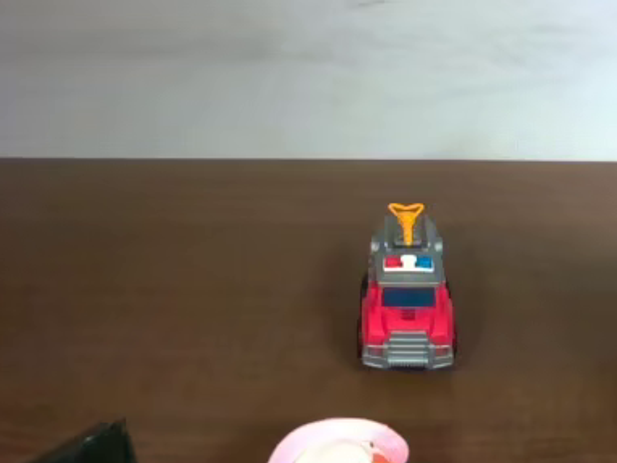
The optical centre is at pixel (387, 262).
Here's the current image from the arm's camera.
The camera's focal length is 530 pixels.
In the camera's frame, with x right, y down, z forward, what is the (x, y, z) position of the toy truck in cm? (1.3, 3.9, 32.5)
